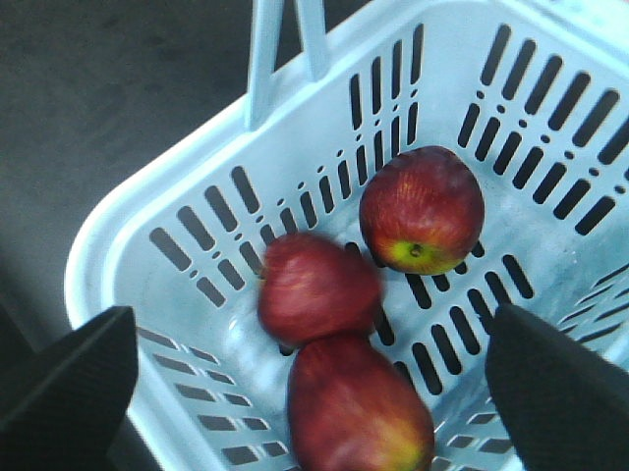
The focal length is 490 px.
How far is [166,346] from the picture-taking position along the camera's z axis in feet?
0.790

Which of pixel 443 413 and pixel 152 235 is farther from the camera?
pixel 443 413

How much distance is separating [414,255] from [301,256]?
0.068m

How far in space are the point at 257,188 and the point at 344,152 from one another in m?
0.066

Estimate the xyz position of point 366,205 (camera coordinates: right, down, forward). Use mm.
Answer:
(32, -8, 307)

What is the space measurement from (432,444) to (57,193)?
0.348 meters

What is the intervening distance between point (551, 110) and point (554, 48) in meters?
0.043

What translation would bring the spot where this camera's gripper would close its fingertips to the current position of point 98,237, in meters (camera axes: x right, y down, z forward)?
(-0.090, -0.022, 0.083)

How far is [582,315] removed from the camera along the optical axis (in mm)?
285

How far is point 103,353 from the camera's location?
3.98 inches

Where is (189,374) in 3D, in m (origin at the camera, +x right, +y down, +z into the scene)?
(-0.061, 0.075, 0.237)

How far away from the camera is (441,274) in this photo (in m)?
0.342

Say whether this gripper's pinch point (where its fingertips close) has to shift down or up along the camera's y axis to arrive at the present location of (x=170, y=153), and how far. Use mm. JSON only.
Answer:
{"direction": "up", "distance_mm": 59}

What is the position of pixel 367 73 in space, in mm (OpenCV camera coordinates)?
(28, -78, 260)

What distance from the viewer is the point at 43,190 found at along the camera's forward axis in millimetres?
413

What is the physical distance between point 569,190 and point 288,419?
224 mm

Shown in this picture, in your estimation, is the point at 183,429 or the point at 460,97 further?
the point at 460,97

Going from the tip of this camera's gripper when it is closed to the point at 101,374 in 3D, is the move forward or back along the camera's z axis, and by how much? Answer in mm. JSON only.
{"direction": "back", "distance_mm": 20}

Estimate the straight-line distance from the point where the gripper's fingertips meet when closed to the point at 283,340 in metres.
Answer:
0.171

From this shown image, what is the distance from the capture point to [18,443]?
2.88 inches

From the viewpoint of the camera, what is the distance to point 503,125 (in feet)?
1.049

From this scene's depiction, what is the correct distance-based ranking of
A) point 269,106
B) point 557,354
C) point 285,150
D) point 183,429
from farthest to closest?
point 285,150 > point 269,106 > point 183,429 > point 557,354

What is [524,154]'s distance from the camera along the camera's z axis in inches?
12.71

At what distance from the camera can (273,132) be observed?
0.236m

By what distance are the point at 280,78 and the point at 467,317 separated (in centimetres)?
20.3

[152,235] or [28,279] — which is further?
[28,279]

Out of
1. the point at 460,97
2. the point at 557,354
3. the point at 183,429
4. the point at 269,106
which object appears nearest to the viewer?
the point at 557,354
